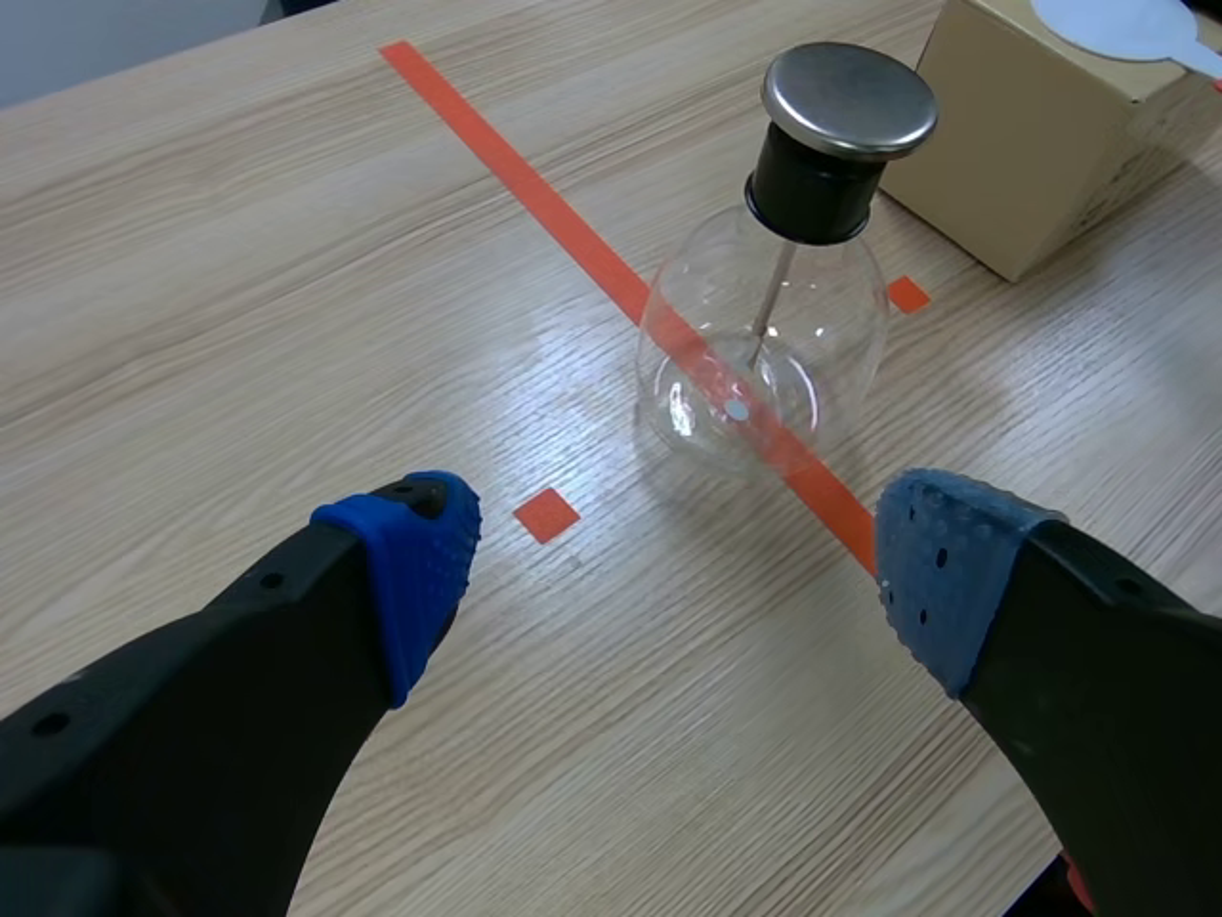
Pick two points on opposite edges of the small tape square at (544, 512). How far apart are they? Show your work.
Real size: about 1.9 cm
Edge pixels: (532, 496), (560, 533)
Size in the image = sqrt((560 - 532)^2 + (533 - 496)^2) = 46 px
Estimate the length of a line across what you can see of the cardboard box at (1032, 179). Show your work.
Real size: about 10.0 cm
Edge pixels: (994, 268), (1087, 54)
Size in the image = sqrt((1087 - 994)^2 + (268 - 54)^2) = 233 px
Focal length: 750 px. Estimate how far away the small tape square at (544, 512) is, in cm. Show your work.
Distance = focal length * real size / size in the image = 750 * 1.9 / 46 = 31.0 cm
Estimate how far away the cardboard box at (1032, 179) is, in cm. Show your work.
Distance = focal length * real size / size in the image = 750 * 10.0 / 233 = 32.2 cm
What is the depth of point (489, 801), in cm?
25.3
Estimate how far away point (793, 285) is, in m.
0.244
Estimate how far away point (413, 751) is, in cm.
26.0
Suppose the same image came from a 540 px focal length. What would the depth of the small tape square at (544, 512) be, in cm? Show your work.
Distance = focal length * real size / size in the image = 540 * 1.9 / 46 = 22.3 cm
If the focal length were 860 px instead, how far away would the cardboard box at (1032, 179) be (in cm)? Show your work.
Distance = focal length * real size / size in the image = 860 * 10.0 / 233 = 36.9 cm
